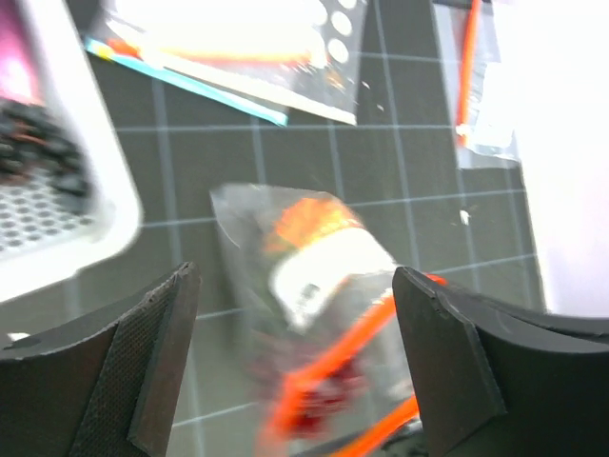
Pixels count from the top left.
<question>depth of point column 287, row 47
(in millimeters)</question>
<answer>485 millimeters</answer>
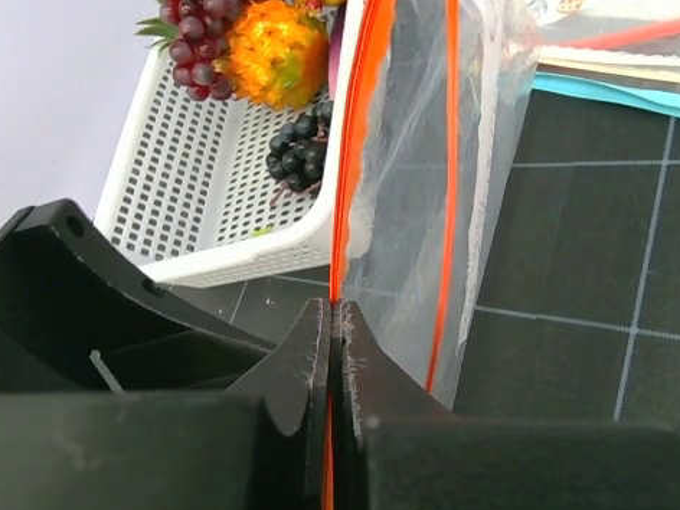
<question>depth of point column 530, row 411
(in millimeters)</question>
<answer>323 millimeters</answer>
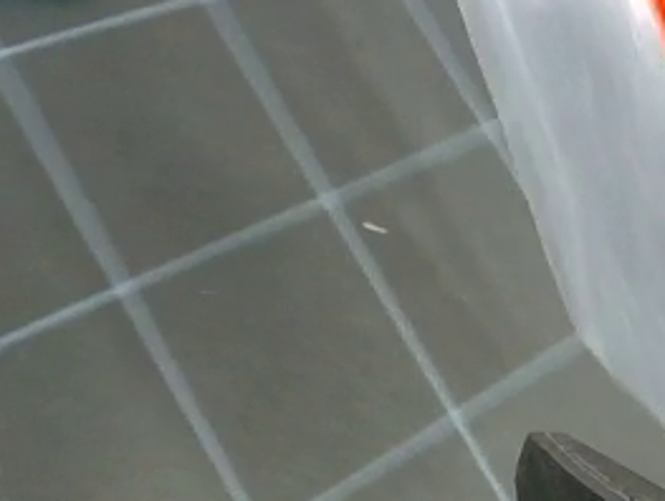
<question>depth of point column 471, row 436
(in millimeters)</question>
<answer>419 millimeters</answer>
